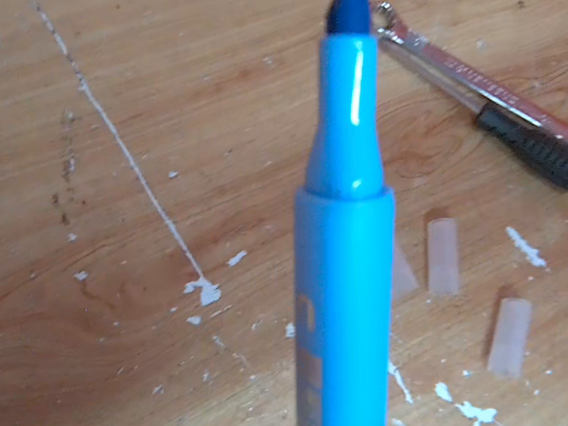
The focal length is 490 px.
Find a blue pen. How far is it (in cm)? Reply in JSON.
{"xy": [345, 208], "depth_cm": 6.7}
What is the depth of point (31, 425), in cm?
20.9
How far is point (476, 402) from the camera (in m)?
0.247
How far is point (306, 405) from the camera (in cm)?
7.6
